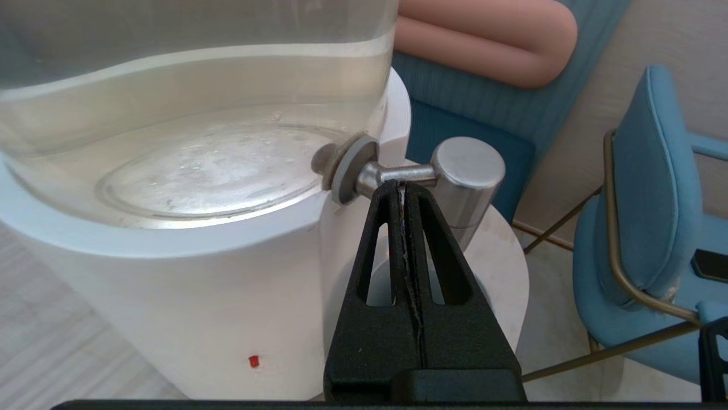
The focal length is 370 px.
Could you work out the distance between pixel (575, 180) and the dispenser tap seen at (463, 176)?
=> 105.1 centimeters
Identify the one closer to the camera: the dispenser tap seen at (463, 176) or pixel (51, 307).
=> The dispenser tap seen at (463, 176)
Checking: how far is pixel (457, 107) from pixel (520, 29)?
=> 27.3 centimeters
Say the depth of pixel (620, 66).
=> 79.9 centimeters
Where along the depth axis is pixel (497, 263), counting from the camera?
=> 42.0 centimeters
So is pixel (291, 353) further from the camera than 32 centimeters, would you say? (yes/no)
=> No
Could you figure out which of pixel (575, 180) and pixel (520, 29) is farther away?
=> Pixel (575, 180)
